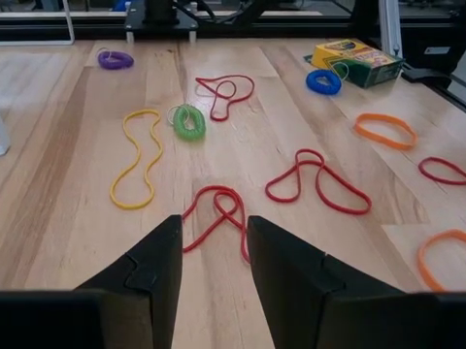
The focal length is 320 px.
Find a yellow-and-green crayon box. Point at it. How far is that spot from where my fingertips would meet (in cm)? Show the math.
Where the fingertips would meet: pixel (217, 232), depth ≈ 11.0 cm
Yellow-and-green crayon box: pixel (374, 66), depth ≈ 40.2 cm
Ahead = object depth − fingertip depth = 40.2 − 11.0 = 29.2 cm
Right of the fingertips ≈ 23.0 cm
Down from the fingertips ≈ -16.2 cm
Total distance = √(ahead² + right² + down²) = √(29.2² + 23.0² + (-16.2)²) = 40.5 cm
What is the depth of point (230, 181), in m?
0.272
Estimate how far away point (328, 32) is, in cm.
56.7
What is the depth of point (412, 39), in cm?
57.4
